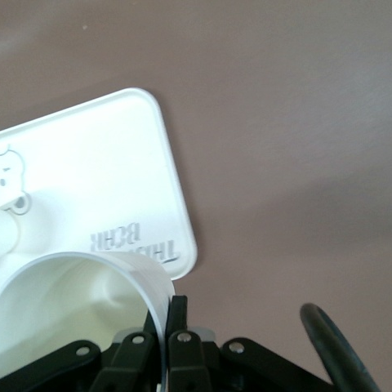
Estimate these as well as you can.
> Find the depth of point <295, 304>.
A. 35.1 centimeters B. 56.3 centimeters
A. 35.1 centimeters
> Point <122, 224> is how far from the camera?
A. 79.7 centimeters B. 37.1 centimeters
B. 37.1 centimeters
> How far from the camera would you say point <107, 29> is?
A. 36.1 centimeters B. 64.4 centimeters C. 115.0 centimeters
A. 36.1 centimeters
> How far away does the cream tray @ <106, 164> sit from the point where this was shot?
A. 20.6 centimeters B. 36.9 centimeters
B. 36.9 centimeters
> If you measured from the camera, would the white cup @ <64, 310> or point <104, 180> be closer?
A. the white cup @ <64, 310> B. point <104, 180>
A. the white cup @ <64, 310>
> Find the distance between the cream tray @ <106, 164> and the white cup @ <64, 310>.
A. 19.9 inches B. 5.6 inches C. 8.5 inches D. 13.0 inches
C. 8.5 inches
